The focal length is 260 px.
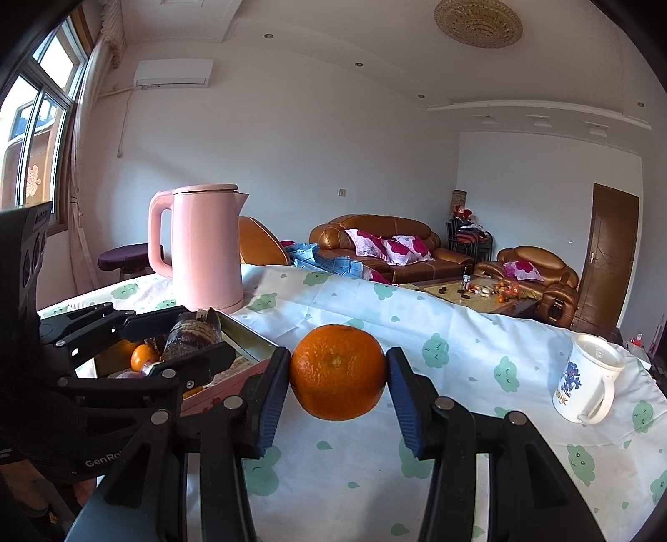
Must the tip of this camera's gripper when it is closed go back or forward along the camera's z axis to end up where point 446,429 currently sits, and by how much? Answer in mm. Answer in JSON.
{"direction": "back", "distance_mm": 66}

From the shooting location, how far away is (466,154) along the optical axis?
12.491 ft

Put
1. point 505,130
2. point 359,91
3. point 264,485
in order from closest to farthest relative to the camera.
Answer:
point 264,485
point 359,91
point 505,130

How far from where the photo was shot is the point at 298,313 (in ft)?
1.465

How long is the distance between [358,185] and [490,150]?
8.797 ft

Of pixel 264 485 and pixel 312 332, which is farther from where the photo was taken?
pixel 264 485

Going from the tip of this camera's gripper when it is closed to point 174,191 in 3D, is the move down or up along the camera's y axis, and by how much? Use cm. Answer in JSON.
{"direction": "up", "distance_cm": 20.3}

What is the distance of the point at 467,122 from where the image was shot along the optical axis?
3.286 meters

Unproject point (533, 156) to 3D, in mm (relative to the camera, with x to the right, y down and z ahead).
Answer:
(3153, -2087, 2788)

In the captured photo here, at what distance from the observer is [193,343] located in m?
0.133

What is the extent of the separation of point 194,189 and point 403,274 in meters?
2.277

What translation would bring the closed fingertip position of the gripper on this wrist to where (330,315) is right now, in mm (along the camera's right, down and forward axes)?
(-11, 12, 304)

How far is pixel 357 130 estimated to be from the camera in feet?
9.082

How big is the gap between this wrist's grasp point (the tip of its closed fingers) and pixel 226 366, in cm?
6.8

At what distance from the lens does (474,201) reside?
3867 mm

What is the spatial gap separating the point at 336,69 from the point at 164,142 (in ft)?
7.115

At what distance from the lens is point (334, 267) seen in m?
1.662

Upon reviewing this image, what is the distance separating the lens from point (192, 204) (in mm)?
350

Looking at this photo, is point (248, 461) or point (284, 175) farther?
point (284, 175)

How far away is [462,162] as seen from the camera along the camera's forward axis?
12.853 feet

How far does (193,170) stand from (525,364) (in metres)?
2.637

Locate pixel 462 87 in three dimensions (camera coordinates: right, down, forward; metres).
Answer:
(1.700, -2.702, 2.360)

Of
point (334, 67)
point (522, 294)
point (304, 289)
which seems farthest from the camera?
point (334, 67)

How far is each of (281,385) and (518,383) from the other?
1.162 feet

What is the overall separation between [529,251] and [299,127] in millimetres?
3457

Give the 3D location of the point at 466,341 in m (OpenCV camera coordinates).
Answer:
(0.201, 0.084, 0.355)

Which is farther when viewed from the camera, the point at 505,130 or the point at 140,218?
the point at 505,130
